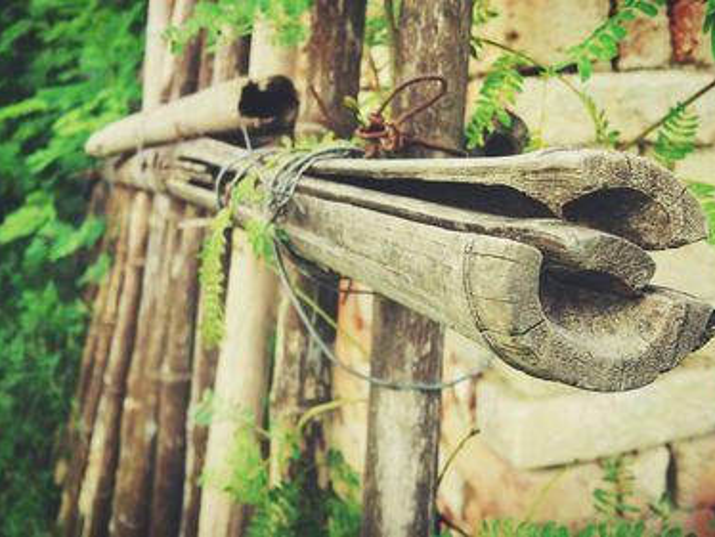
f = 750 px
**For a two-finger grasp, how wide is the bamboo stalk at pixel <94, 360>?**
around 0.042 meters

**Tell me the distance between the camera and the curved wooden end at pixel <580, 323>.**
around 0.366 meters

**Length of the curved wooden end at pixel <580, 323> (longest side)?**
around 0.109 meters

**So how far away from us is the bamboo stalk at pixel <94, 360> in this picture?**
around 1.398 meters

